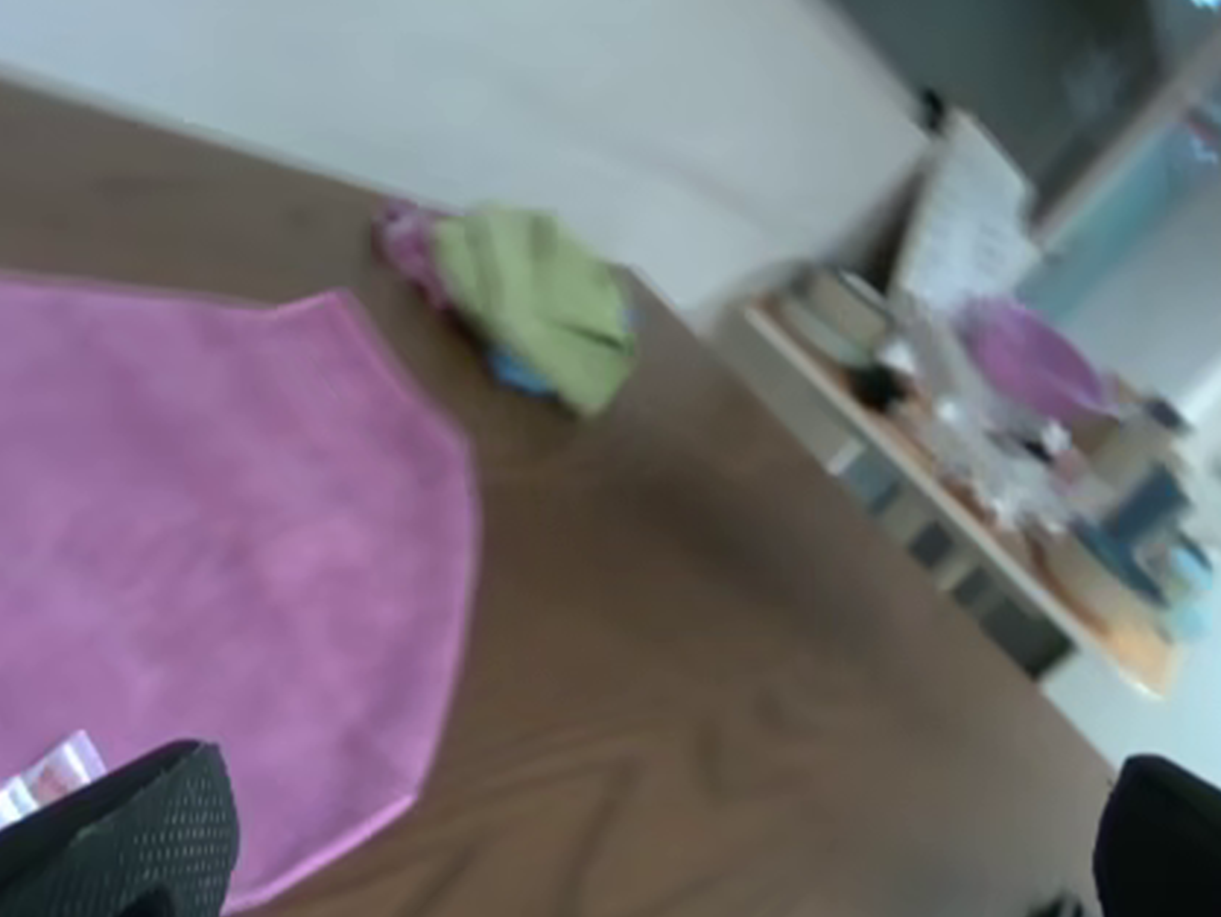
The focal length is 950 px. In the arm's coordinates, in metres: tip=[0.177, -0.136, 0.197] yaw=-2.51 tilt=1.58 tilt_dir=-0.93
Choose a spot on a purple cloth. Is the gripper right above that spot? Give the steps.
Purple cloth: pixel (121, 489)
Going straight down, the gripper lands: below the picture
Gap right in the picture ~ -0.110 m
Gap up in the picture ~ 0.254 m
Picture right, in the arm's axes = (cos(yaw), sin(yaw)) = (cos(-2.51), sin(-2.51)) = (-0.807, -0.590)
Picture up, in the arm's axes = (-sin(yaw), cos(yaw)) = (0.590, -0.807)
Move = gap right * picture right + gap up * picture up = -0.110 * (-0.807, -0.590) + 0.254 * (0.590, -0.807) = (0.239, -0.140) m
Goal = tip + move = (0.177, -0.136) + (0.239, -0.140) = (0.416, -0.276) m
Length of the move = sqrt(0.239**2 + (-0.140)**2) = 0.277 m
Lined up (within 0.02 m)? 0.277 >= 0.02, so no
